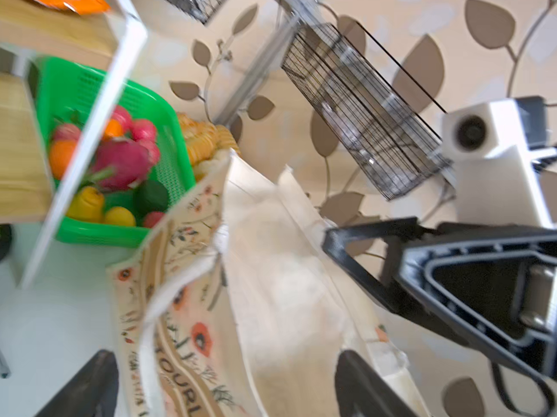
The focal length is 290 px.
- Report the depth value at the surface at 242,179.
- I'd estimate 11.6 inches.
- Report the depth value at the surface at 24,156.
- I'd estimate 10.3 inches.
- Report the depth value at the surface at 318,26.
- I'd estimate 28.5 inches.
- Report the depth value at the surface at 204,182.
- I'd estimate 12.2 inches.
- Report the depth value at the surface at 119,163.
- I'd estimate 18.0 inches.
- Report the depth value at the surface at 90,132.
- I'd estimate 8.0 inches.
